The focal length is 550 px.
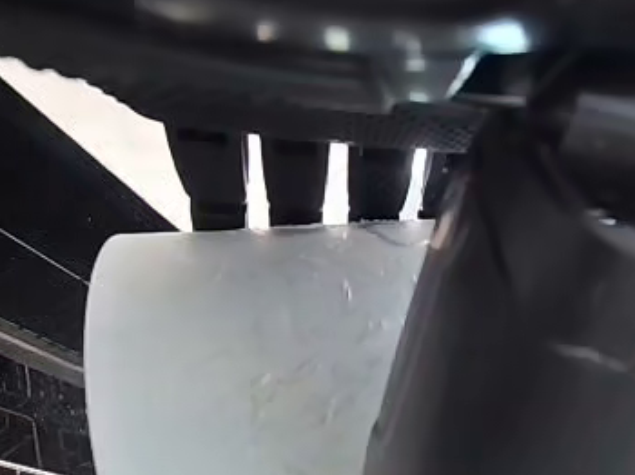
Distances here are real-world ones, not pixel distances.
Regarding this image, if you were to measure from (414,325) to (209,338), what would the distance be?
52mm

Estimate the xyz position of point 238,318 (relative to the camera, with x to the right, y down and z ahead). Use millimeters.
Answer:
(-15, 15, 106)

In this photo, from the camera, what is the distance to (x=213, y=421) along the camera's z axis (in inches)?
3.92

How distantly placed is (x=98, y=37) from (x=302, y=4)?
2.0 centimetres

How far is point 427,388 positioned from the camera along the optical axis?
0.193 feet

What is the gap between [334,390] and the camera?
9.9 centimetres

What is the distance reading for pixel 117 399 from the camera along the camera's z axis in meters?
0.099

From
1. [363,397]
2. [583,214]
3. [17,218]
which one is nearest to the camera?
[583,214]

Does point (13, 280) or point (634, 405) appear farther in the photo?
point (13, 280)

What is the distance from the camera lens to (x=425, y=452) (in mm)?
59

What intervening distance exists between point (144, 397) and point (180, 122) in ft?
0.159

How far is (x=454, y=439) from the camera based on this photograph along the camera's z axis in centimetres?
5.6

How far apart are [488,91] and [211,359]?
70 millimetres

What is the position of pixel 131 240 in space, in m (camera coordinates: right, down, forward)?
(-0.037, 0.001, 0.117)

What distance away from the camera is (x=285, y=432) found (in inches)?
3.88

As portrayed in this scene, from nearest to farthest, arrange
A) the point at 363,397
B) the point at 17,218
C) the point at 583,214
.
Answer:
the point at 583,214 → the point at 363,397 → the point at 17,218

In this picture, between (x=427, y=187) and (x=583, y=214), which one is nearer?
(x=583, y=214)

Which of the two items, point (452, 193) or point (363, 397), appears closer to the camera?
point (452, 193)

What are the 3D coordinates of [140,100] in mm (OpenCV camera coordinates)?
(-22, -17, 76)

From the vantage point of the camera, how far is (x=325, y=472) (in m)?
0.097

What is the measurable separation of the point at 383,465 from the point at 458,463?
14 millimetres

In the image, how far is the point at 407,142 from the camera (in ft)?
0.252

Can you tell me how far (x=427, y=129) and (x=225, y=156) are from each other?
5.8cm
